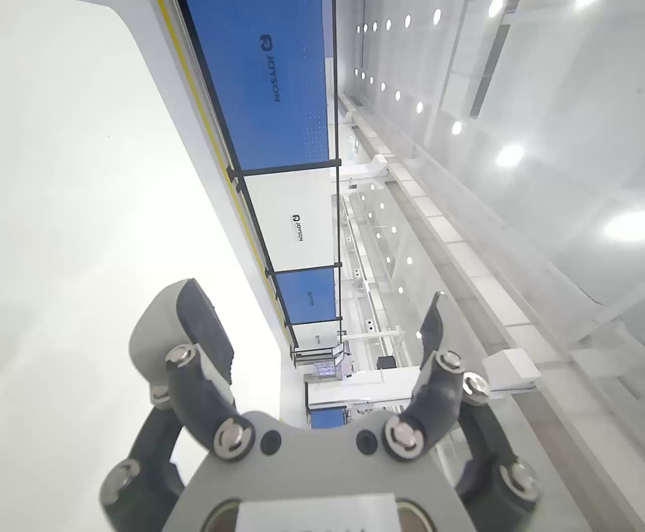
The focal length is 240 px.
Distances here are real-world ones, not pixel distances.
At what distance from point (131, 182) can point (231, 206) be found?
2.036 metres

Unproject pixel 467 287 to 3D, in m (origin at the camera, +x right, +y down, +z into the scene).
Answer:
(2.755, 0.120, 4.199)

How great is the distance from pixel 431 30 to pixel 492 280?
5.169 metres

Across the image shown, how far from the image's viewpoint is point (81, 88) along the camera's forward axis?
0.209 metres

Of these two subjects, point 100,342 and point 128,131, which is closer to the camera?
point 100,342

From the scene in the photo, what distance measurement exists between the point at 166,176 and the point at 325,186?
2067 millimetres

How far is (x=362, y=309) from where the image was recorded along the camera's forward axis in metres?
6.203

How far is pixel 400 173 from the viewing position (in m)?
5.768

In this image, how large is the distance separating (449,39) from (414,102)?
4.057 feet

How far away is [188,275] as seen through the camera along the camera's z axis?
363 millimetres

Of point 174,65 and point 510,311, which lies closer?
point 174,65

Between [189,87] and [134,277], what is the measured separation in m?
1.966

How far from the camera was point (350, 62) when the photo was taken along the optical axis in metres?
7.047

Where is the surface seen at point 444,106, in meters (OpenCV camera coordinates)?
(2.501, -3.489, 4.485)

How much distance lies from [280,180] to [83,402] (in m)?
2.289

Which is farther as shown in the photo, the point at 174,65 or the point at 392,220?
the point at 392,220

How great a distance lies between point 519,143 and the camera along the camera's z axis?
3.342 metres

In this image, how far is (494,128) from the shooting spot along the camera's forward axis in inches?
144.59

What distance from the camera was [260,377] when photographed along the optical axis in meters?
0.676

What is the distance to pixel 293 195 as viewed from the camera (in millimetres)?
2300

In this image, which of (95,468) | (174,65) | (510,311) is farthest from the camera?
(510,311)

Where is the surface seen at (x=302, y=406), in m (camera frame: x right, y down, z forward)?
(-0.297, 2.248, 4.062)

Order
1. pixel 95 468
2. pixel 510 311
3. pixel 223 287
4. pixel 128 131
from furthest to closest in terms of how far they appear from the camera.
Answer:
pixel 510 311
pixel 223 287
pixel 128 131
pixel 95 468
